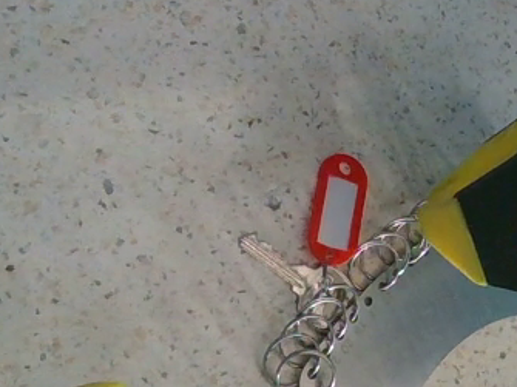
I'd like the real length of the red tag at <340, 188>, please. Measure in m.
0.048
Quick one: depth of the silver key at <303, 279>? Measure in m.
0.242
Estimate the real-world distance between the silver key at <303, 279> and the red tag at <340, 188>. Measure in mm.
42
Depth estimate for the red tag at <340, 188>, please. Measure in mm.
255
